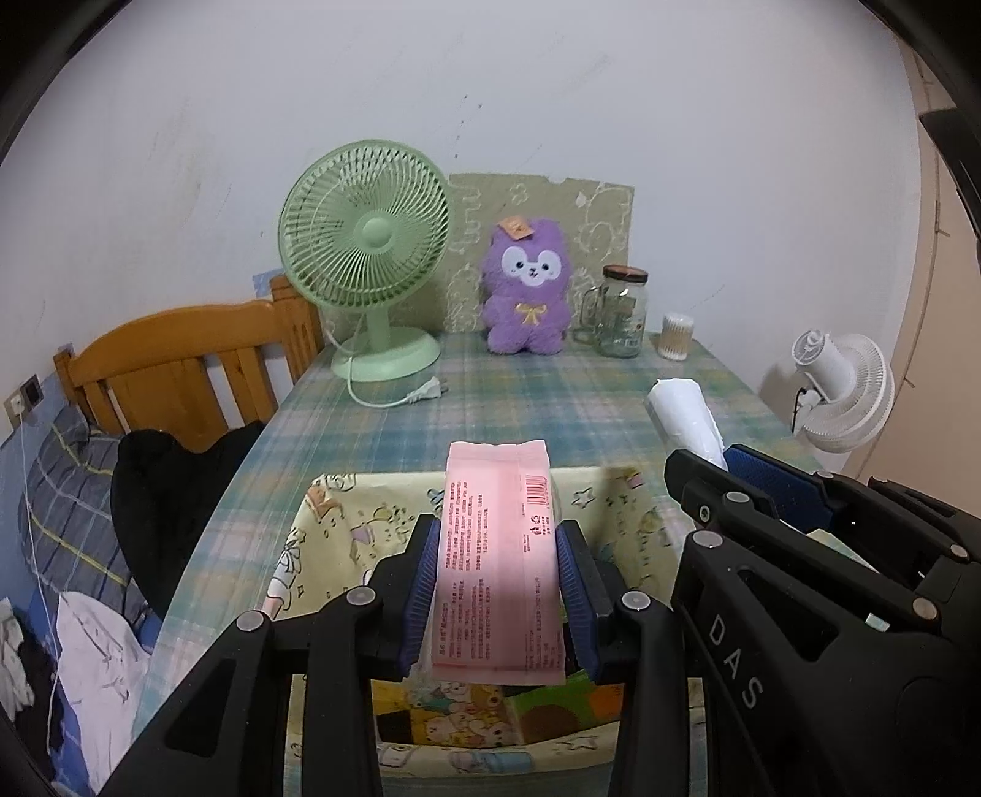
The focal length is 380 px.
breadth of the purple plush toy at pixel (526, 289): 13.8 cm
the flat pink packet at pixel (497, 491) depth estimate: 13.2 cm
